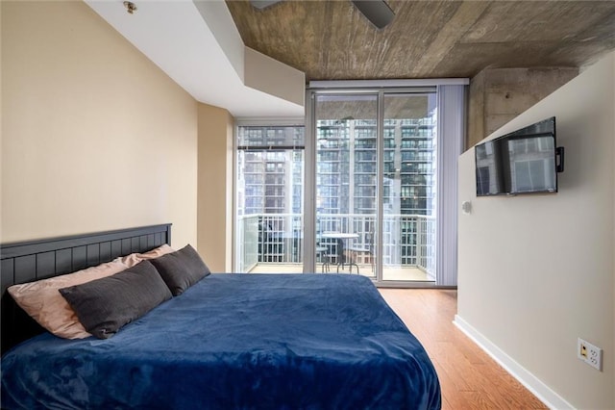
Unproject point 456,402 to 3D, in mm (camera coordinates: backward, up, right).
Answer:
(-1747, -1222, 924)

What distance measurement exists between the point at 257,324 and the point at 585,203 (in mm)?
1852

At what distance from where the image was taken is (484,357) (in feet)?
7.41

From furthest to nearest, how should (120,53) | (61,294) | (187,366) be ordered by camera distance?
1. (120,53)
2. (61,294)
3. (187,366)

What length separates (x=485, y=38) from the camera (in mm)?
2982

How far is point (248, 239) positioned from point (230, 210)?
77cm

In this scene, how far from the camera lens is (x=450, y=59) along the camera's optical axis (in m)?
3.39

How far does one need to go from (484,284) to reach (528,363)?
2.16 ft

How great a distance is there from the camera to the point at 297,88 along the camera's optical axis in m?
3.60

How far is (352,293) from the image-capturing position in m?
2.02

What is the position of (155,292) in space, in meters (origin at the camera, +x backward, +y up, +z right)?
(-1.79, -0.55, -0.96)

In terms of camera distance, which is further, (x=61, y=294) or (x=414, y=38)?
(x=414, y=38)

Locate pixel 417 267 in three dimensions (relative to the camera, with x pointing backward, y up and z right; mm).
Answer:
(-4215, -925, 1642)

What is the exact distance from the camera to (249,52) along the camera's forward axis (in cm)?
312

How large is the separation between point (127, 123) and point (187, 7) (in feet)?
3.32

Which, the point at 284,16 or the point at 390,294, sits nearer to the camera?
the point at 284,16

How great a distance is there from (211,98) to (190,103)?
0.26 metres

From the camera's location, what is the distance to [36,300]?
139cm

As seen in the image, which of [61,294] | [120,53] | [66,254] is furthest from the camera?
[120,53]

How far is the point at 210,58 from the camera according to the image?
2.49 m

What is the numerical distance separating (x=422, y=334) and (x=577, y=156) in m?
1.89

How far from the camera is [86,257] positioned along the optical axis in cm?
185
